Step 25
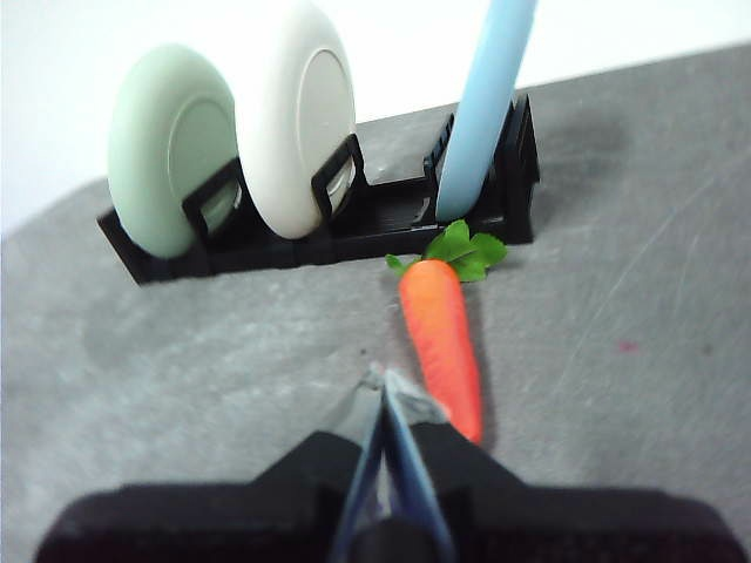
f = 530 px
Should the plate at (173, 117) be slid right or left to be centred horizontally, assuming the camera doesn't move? right
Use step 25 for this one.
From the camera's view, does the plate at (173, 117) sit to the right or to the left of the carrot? left
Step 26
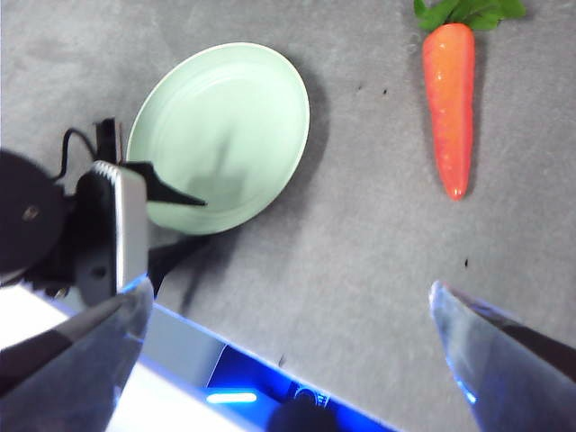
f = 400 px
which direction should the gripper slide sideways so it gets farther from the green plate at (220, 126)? right
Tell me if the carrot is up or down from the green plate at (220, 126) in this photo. up
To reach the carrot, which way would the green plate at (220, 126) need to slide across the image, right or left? right
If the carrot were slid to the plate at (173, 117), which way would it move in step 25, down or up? up
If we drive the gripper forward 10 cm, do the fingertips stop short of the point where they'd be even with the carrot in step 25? Yes.
